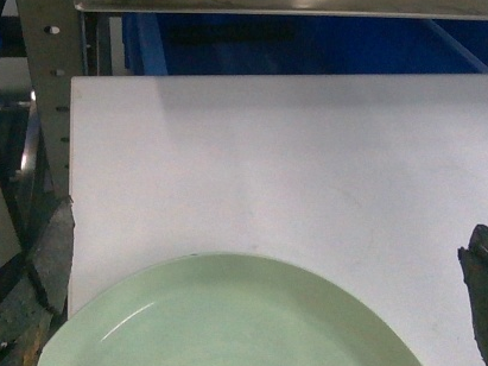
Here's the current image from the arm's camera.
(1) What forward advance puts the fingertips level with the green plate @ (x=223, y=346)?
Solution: Around 7.1 centimeters to go.
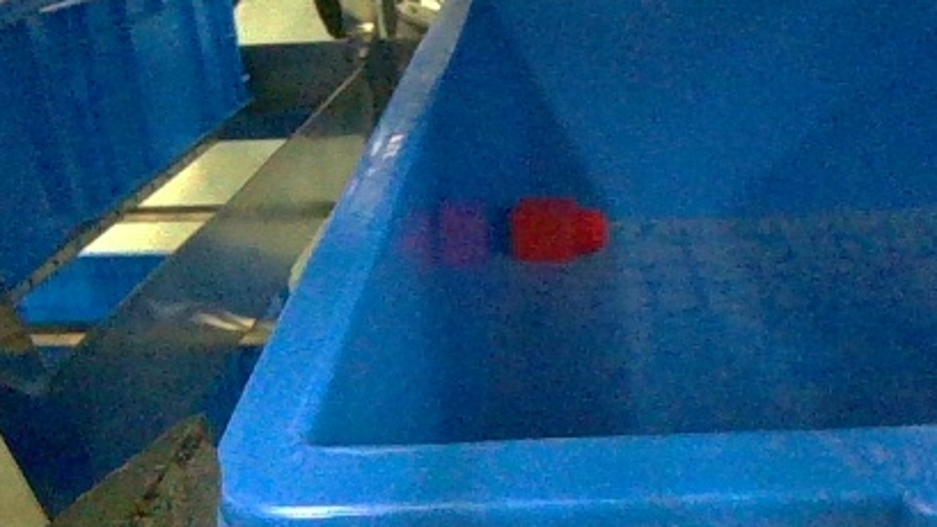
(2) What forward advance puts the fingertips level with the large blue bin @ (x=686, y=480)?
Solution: Around 3.9 centimeters to go.
